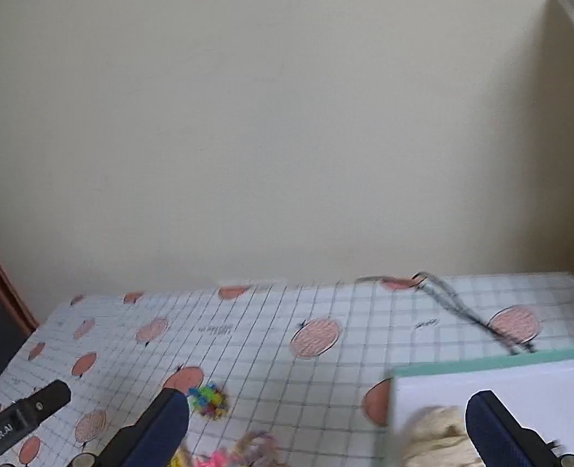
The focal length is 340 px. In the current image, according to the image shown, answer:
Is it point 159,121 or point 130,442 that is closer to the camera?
point 130,442

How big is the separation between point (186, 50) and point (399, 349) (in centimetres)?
54.3

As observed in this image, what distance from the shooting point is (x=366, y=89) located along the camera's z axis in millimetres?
422

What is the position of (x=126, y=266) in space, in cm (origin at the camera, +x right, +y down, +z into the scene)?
(-41.7, 7.0, 79.9)

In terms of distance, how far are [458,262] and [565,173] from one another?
0.231 meters

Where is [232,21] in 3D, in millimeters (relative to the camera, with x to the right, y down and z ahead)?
(-89, -324, 429)

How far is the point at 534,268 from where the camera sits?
0.442 meters

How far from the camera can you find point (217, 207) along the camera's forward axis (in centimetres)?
60.7

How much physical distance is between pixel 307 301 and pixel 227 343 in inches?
5.37

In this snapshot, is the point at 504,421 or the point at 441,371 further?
the point at 441,371

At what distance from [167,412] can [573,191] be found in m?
0.547

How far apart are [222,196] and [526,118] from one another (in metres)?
0.500

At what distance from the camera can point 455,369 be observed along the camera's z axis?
0.283 metres

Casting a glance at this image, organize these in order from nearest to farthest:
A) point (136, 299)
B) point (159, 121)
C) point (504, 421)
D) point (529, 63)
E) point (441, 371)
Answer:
point (504, 421), point (441, 371), point (529, 63), point (159, 121), point (136, 299)

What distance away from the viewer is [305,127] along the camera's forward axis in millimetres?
481

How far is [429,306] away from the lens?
403 millimetres

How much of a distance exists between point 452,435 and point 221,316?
402mm

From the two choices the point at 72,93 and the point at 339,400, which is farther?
the point at 72,93

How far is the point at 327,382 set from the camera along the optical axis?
0.352 meters

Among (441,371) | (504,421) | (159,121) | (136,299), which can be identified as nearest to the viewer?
(504,421)

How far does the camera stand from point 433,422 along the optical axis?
234 mm

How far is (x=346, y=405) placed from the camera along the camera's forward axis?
0.318 m

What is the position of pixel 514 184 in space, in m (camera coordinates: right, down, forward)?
(0.322, -0.086, 0.401)
